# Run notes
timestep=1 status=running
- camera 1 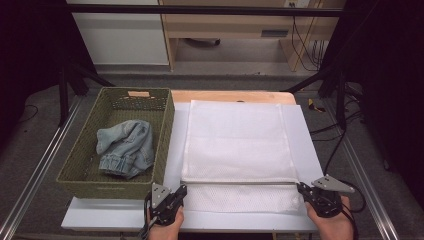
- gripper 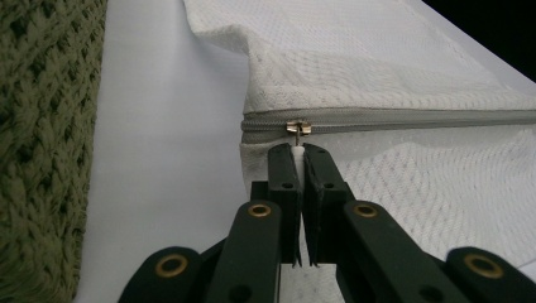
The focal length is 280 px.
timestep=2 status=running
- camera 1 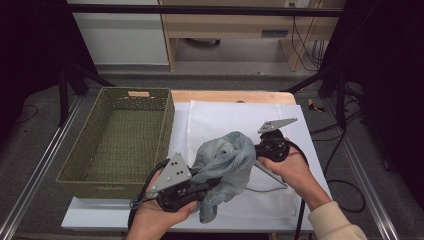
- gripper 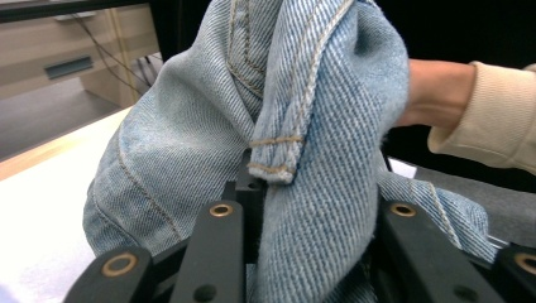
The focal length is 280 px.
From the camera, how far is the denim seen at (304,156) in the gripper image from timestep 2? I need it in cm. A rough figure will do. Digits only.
7
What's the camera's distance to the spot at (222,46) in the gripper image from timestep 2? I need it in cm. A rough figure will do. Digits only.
10
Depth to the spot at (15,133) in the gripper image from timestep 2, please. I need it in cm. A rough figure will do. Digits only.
146
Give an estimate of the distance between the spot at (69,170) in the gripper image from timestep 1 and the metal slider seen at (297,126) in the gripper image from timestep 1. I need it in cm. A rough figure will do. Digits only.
9
